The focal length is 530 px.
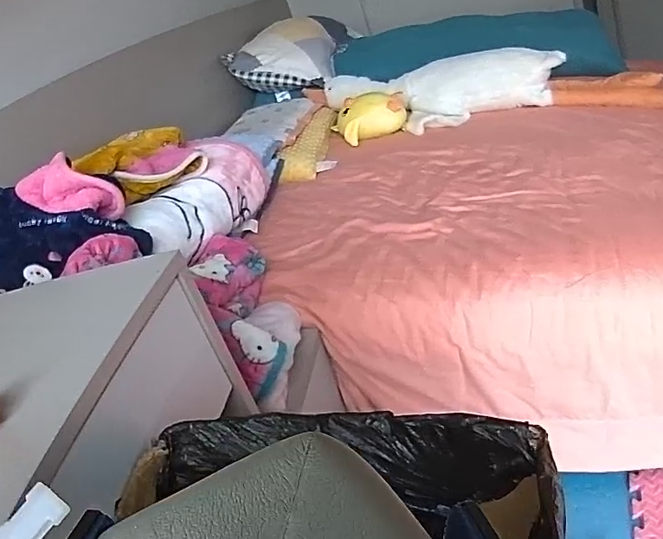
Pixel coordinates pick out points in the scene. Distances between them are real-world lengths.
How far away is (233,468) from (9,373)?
1.377 feet

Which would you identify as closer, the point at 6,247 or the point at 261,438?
the point at 261,438

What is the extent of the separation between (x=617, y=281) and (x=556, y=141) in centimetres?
57.8

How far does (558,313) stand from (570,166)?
465 mm

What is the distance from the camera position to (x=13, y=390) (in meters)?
0.388

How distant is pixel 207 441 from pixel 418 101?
133.5 cm

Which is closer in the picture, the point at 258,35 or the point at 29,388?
the point at 29,388

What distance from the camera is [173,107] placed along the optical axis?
4.830 feet

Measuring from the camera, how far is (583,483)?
930 mm

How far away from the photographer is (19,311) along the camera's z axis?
0.526 m

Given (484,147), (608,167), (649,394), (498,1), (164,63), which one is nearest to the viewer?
(649,394)

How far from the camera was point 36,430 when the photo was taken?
1.091ft

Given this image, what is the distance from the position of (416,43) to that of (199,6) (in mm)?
777

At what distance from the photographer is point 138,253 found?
2.380ft

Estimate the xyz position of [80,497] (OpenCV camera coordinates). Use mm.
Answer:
(-184, 161, 331)

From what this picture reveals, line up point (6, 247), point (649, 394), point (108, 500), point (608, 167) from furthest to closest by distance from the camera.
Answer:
point (608, 167), point (649, 394), point (6, 247), point (108, 500)

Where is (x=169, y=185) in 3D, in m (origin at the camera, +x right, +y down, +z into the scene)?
(-0.305, -0.169, 0.983)

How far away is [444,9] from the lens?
2651 millimetres

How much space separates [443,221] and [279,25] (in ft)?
4.604

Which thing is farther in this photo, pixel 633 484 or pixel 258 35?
pixel 258 35

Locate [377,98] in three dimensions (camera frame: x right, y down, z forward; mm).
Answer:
(141, -509, 1513)

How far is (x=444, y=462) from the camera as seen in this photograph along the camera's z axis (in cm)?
35.9

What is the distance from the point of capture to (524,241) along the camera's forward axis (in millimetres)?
904
